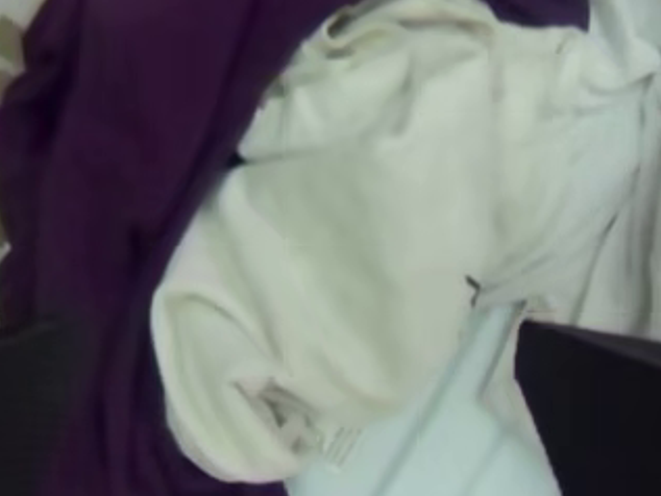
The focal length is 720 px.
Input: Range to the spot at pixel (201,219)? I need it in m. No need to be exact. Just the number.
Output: 0.23
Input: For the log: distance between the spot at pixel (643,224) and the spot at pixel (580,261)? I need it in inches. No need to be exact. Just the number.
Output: 1
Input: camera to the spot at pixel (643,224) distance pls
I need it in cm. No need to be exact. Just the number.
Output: 27
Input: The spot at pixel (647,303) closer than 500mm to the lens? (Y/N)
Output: Y
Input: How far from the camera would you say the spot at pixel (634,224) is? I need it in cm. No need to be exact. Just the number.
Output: 27
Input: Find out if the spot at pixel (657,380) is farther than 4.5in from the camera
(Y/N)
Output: N
